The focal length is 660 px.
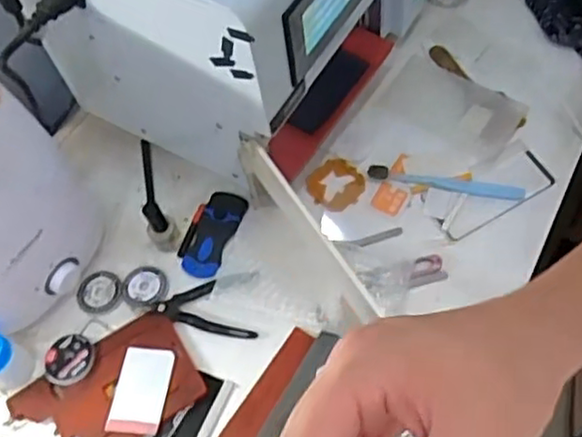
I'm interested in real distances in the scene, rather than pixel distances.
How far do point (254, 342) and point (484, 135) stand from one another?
1.182ft

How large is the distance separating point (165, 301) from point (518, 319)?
1.752 ft

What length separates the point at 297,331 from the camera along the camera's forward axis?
702 mm

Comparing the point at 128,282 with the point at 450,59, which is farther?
the point at 450,59

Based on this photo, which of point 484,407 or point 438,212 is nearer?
point 484,407

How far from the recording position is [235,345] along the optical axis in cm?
70.7

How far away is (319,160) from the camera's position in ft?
2.586

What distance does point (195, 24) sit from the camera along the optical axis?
1.733 feet

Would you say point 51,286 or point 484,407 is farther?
point 51,286

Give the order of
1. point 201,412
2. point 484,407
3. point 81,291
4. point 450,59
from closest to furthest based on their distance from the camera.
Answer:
point 484,407
point 201,412
point 81,291
point 450,59

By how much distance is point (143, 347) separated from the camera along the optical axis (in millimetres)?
709

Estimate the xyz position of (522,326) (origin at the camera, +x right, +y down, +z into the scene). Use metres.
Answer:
(0.087, 0.041, 0.244)

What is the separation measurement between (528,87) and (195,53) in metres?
0.453

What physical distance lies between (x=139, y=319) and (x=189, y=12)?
344 mm

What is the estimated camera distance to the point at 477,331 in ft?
0.792

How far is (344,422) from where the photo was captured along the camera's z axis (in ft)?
0.755

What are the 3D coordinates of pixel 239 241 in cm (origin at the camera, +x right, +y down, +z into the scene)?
(-5.5, 2.4, 75.2)

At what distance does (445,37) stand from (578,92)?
0.621 ft

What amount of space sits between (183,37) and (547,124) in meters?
0.465

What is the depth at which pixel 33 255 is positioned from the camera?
663 millimetres

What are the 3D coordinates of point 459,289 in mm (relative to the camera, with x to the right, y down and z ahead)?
(182, 77, 702)

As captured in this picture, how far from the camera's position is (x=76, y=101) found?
0.845 m

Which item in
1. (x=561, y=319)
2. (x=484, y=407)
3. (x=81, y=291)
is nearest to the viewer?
(x=484, y=407)
